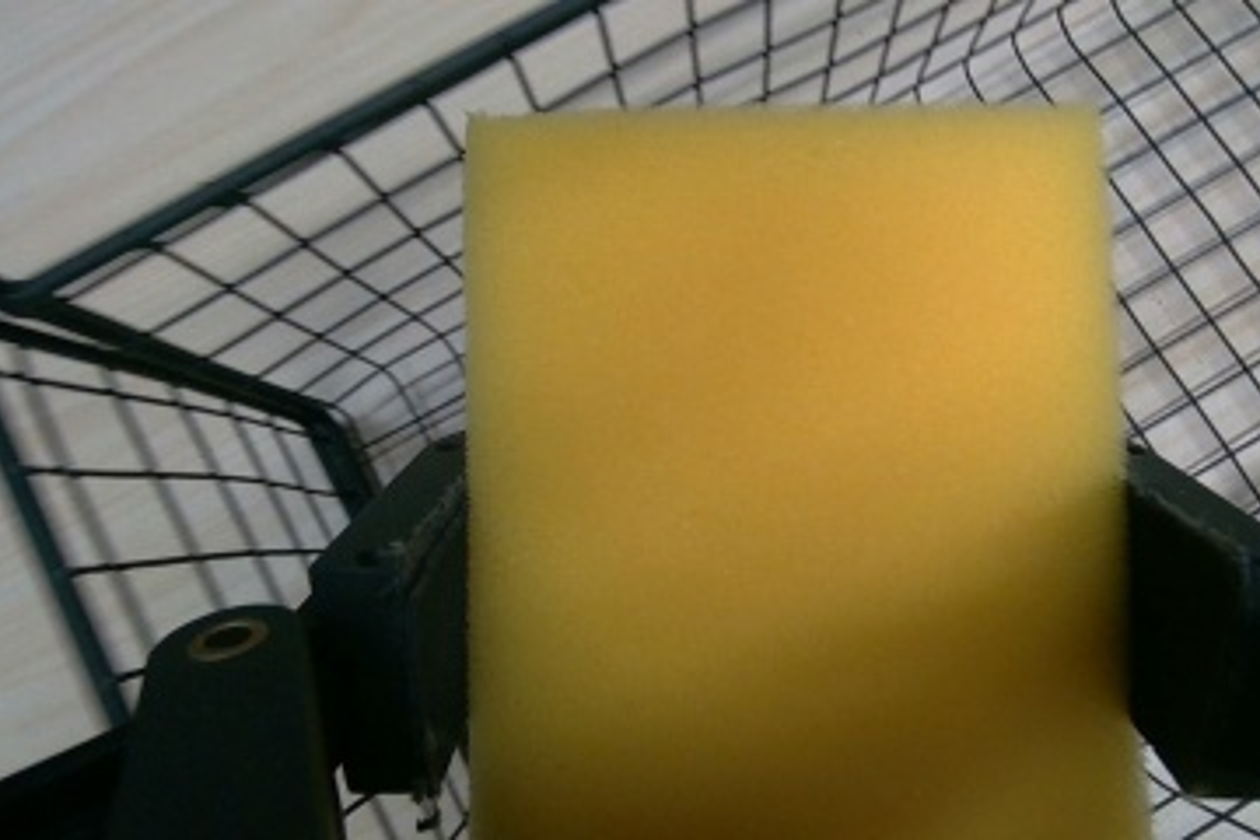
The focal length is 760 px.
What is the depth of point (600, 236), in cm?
7.5
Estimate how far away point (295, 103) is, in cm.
18.2
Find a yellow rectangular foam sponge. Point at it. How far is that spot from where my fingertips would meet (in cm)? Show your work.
Where the fingertips would meet: pixel (775, 470), depth ≈ 11.4 cm
Yellow rectangular foam sponge: pixel (796, 428), depth ≈ 7.5 cm
Ahead = object depth - fingertip depth = 7.5 - 11.4 = -3.9 cm
Right of the fingertips ≈ -0.1 cm
Down from the fingertips ≈ -0.7 cm
Straight-line distance = √(ahead² + right² + down²) = √((-3.9)² + (-0.1)² + (-0.7)²) = 4.0 cm
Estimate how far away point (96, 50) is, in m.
0.186
